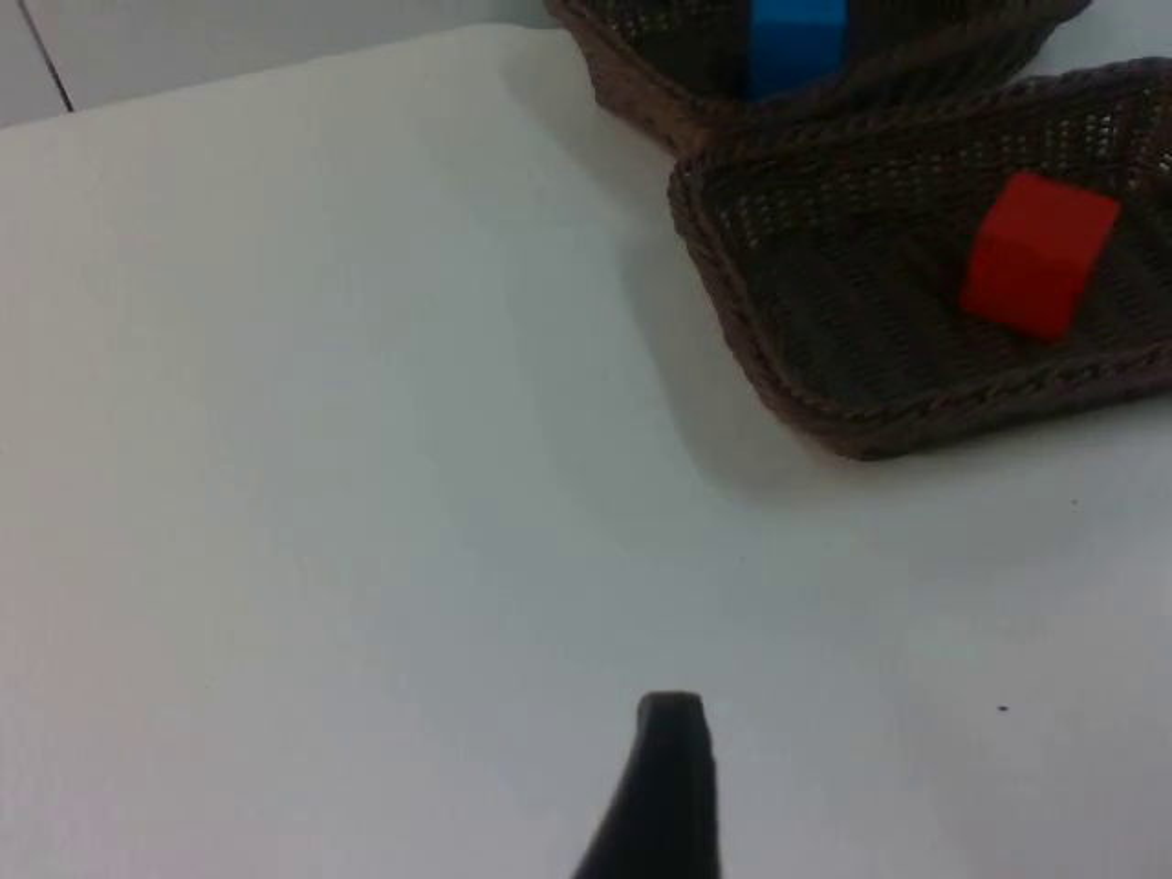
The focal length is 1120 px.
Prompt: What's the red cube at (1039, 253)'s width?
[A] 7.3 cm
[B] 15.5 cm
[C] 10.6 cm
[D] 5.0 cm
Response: [D] 5.0 cm

